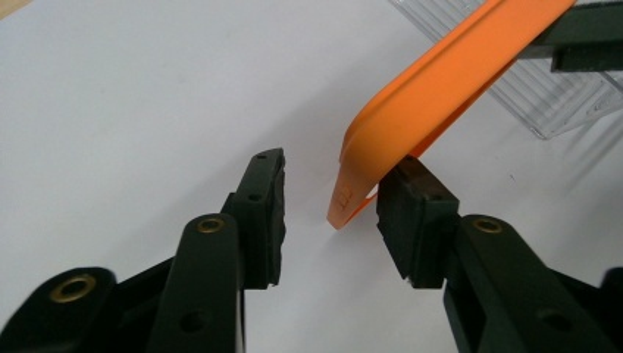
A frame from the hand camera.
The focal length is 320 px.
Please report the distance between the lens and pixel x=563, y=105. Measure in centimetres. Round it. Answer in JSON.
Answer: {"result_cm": 26}
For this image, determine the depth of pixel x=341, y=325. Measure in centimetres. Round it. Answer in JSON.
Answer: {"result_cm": 22}
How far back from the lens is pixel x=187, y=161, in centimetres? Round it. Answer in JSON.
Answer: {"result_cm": 25}
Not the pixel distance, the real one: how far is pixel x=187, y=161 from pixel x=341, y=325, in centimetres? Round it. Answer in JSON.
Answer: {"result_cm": 17}
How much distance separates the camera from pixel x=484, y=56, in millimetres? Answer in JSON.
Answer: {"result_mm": 76}
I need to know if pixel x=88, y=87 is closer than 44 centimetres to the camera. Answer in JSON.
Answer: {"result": true}
